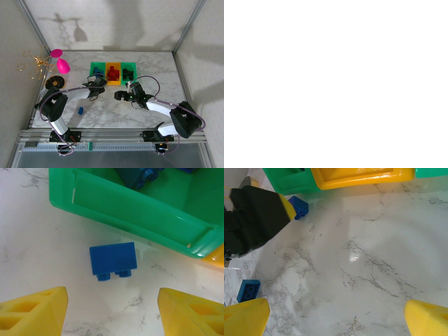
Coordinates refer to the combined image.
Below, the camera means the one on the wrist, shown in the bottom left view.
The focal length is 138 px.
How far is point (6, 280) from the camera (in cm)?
11.0
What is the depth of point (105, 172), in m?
0.126
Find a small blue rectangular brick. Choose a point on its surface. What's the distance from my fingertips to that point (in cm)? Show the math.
Where the fingertips would meet: at (112, 294), depth ≈ 9.5 cm
Small blue rectangular brick: at (112, 258), depth ≈ 9.6 cm
Ahead = object depth - fingertip depth = 9.6 - 9.5 = 0.1 cm
Right of the fingertips ≈ 0.0 cm
Down from the fingertips ≈ -2.5 cm
Distance = sqrt(ahead^2 + right^2 + down^2) = sqrt(0.1^2 + 0.0^2 + (-2.5)^2) = 2.5 cm
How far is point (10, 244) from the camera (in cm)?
11.2
